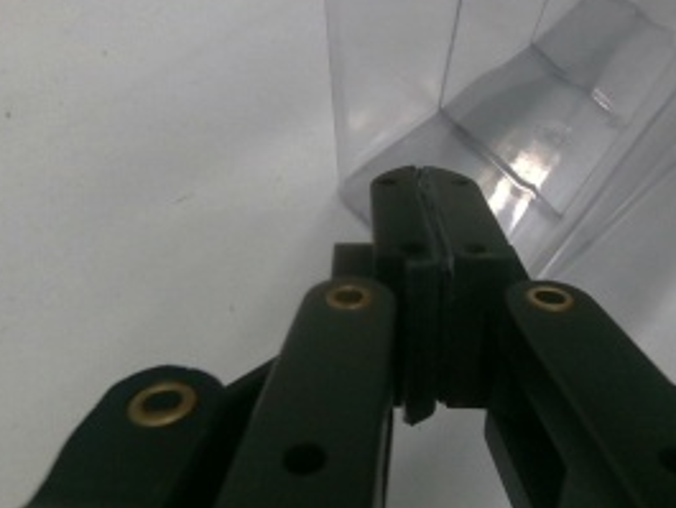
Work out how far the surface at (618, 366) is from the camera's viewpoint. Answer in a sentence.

The surface at (618, 366) has a depth from the camera of 6.5 cm.

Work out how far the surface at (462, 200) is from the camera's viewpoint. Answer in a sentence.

The surface at (462, 200) has a depth from the camera of 10.8 cm.

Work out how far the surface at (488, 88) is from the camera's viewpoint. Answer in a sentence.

The surface at (488, 88) has a depth from the camera of 17.1 cm.

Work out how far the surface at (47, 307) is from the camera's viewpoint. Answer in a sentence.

The surface at (47, 307) has a depth from the camera of 14.4 cm.

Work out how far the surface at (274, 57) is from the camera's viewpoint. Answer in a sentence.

The surface at (274, 57) has a depth from the camera of 18.0 cm.

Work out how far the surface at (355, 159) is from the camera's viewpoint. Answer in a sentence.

The surface at (355, 159) has a depth from the camera of 16.1 cm.

